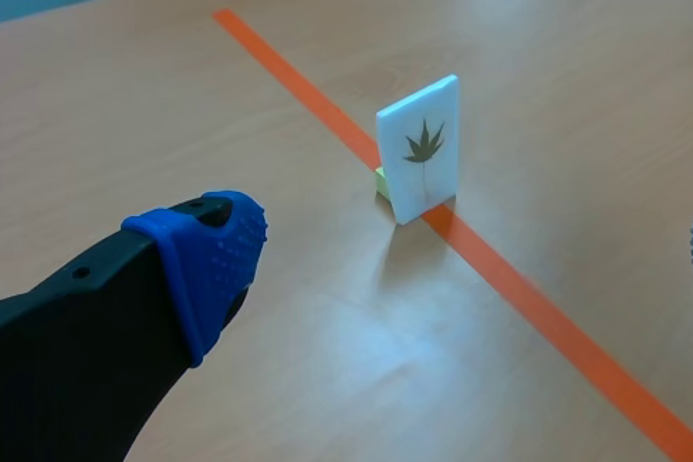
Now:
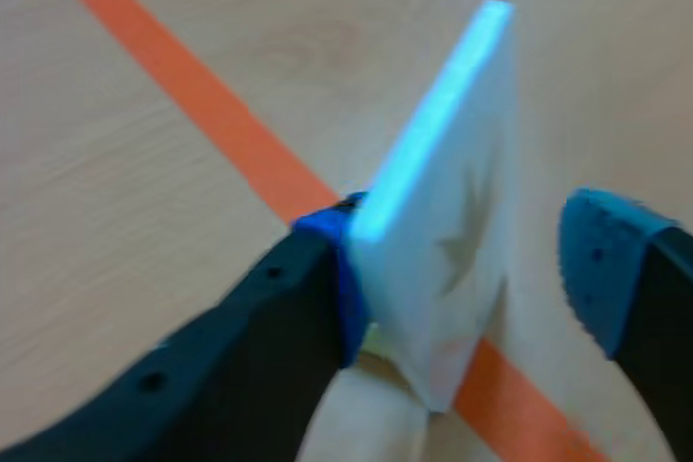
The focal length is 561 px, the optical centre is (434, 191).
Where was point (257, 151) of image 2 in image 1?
[347, 129]
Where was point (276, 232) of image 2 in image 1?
[357, 163]
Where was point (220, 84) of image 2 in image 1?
[327, 98]
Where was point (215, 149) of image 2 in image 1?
[326, 127]
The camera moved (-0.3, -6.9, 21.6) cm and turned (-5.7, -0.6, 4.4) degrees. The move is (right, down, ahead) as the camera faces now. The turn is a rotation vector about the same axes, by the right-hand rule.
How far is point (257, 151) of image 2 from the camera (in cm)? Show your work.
Match in image 1: (347, 129)
Lens distortion: small
Without the rotation = (347, 129) rotated by (5.7, 0.6, -4.4) degrees = (345, 79)
Disparity in x = 345 − 257 = 88 px
Pixels from centre = 345 − 434 = -89 px
Depth = (focal length × move right − pixels from centre × move ahead) ÷ disparity = (561 × (-0.3) − (-89) × 21.6) ÷ 88 = (-168.3 − (-1922.4)) ÷ 88 = 1754.1 ÷ 88 = 19.9 cm
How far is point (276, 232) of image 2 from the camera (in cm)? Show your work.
Match in image 1: (357, 163)
Lens distortion: small
Without the rotation = (357, 163) rotated by (5.7, 0.6, -4.4) degrees = (358, 113)
Disparity in y = 113 − 232 = -119 px
Pixels from centre = 113 − 191 = -78 px
Depth = (focal length × move down − pixels from centre × move ahead) ÷ disparity = (561 × (-6.9) − (-78) × 21.6) ÷ (-119) = (-3870.9 − (-1684.8)) ÷ (-119) = -2186.1 ÷ (-119) = 18.4 cm
